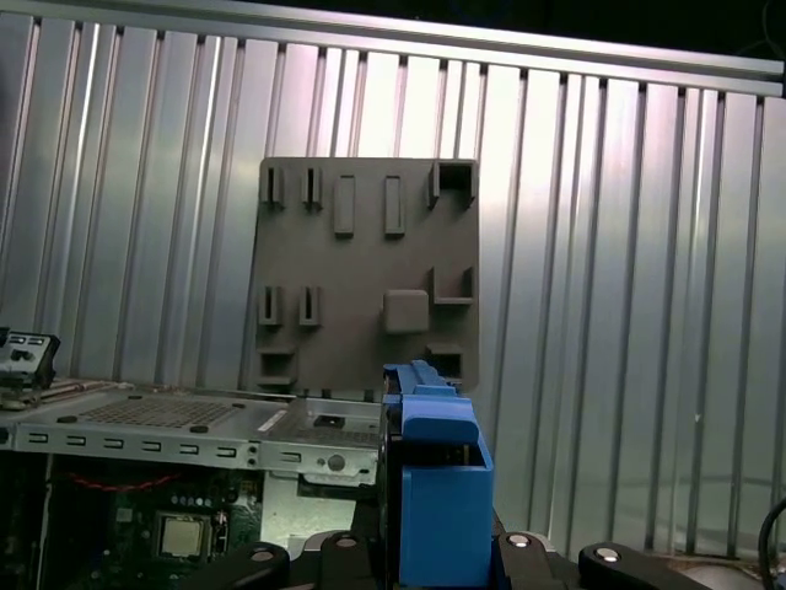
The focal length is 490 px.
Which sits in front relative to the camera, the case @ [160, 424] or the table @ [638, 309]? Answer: The case
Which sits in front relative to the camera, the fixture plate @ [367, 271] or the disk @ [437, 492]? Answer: The disk
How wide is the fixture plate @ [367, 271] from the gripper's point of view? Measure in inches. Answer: Approximately 8.2 inches
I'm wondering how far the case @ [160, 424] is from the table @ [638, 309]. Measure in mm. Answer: Approximately 423 millimeters
